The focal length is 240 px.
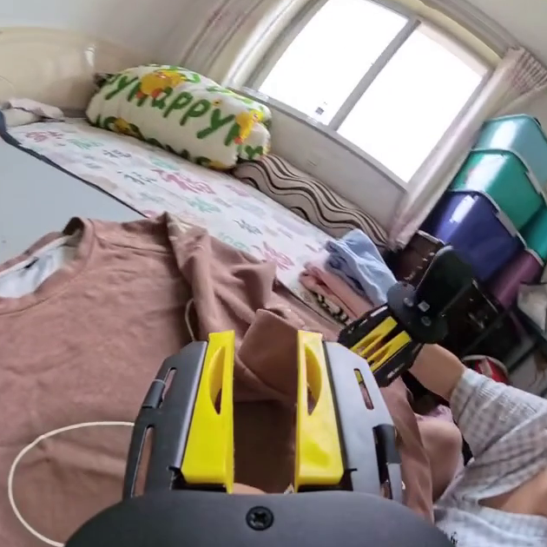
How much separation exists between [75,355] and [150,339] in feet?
0.30

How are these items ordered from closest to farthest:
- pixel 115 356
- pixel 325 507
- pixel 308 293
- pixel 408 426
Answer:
pixel 325 507 → pixel 115 356 → pixel 408 426 → pixel 308 293

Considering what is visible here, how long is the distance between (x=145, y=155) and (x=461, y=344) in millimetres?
1988

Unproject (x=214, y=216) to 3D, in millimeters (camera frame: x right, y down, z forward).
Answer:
(-178, -179, 743)

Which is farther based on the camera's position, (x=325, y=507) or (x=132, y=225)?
(x=132, y=225)

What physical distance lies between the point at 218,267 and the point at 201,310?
15.0 cm

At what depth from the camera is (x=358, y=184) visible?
5.874ft

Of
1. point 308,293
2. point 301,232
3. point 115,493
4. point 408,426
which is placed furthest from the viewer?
point 301,232

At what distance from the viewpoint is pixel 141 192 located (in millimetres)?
646

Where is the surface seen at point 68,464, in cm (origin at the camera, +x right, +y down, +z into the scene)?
(-16.8, 14.1, 11.0)

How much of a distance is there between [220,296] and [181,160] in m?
1.23

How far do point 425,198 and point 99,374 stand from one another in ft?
6.19

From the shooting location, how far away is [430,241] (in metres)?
1.23

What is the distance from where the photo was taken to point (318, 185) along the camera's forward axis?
1625 mm

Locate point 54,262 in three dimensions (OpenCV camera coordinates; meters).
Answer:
(-0.309, -0.034, 0.266)

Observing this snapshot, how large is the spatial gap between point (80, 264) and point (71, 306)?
87mm

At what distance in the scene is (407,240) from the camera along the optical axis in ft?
4.88

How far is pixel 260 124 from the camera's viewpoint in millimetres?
1440

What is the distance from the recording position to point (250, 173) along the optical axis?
61.06 inches

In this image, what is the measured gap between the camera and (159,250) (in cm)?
41.7

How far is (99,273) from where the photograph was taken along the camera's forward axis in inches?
11.82

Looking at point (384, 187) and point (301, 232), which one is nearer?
point (301, 232)
